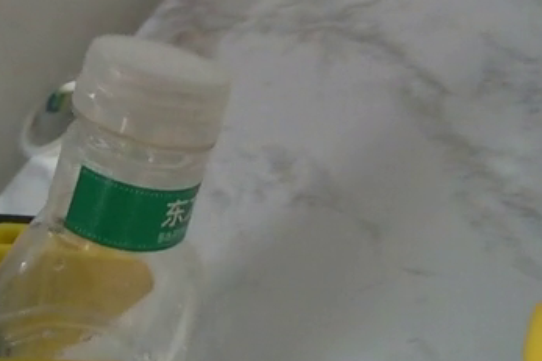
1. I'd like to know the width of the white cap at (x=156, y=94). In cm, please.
3.9 centimetres
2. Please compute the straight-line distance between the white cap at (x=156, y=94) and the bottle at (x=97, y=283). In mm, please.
55 millimetres
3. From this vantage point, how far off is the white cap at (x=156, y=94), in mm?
153 millimetres
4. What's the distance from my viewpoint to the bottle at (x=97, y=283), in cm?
16.5 centimetres
